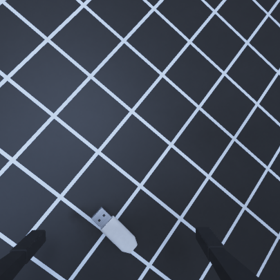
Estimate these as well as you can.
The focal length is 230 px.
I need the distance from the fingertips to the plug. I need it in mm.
~50mm
